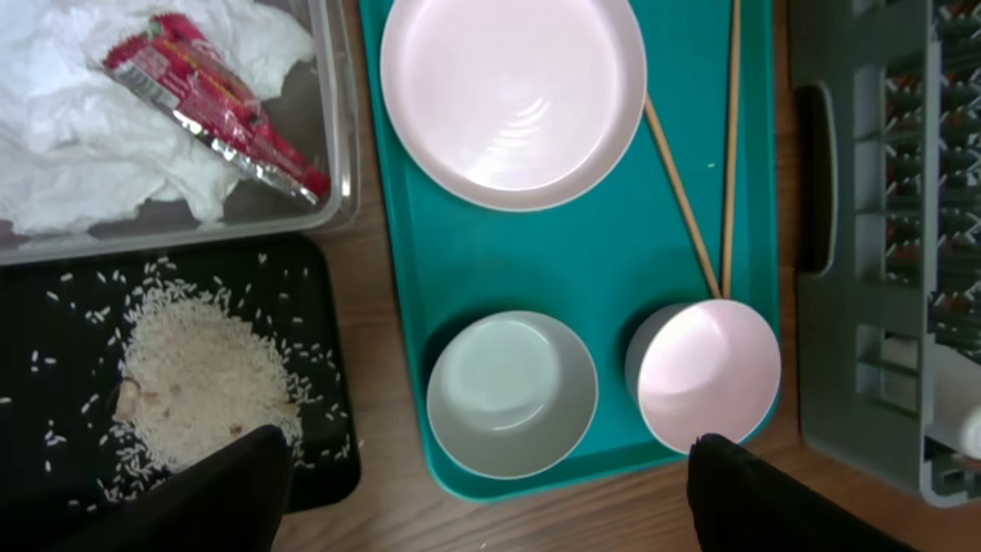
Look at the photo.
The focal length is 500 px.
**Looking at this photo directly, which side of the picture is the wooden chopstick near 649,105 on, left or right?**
right

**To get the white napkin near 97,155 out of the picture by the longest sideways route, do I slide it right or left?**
right

